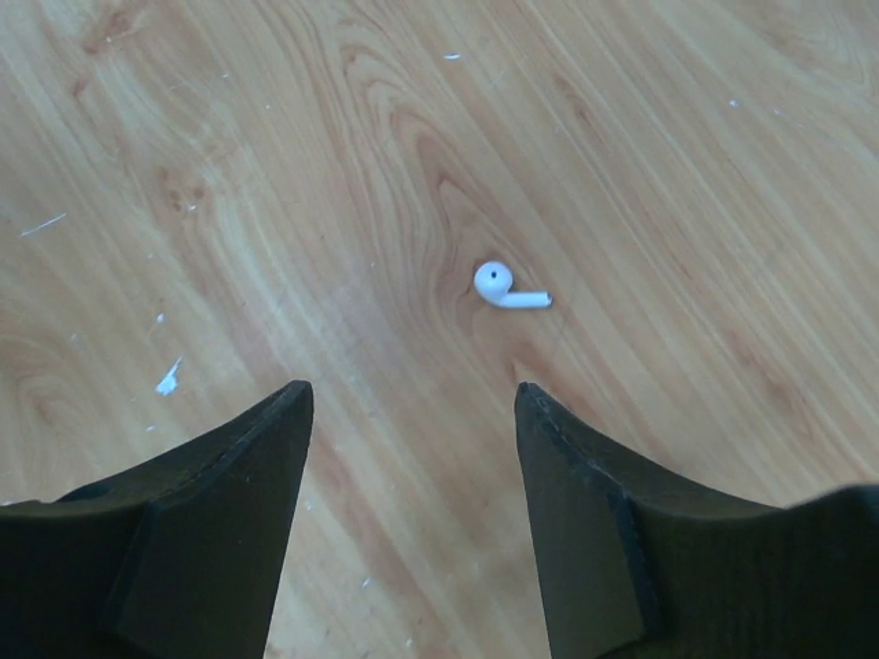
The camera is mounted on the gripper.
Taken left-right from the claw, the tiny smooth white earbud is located 3.0 centimeters right.
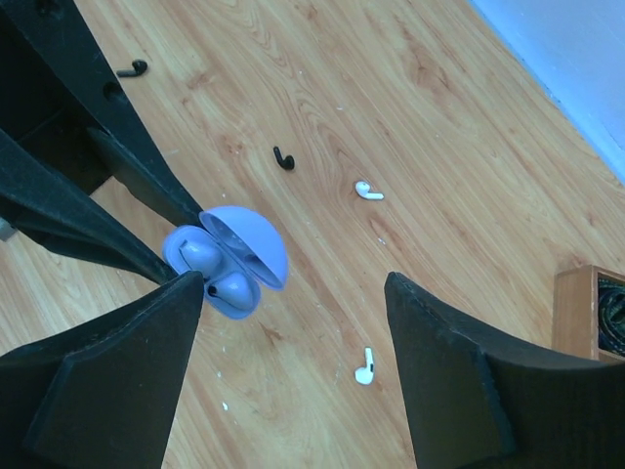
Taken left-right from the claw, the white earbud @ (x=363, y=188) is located 6.4 centimeters right.
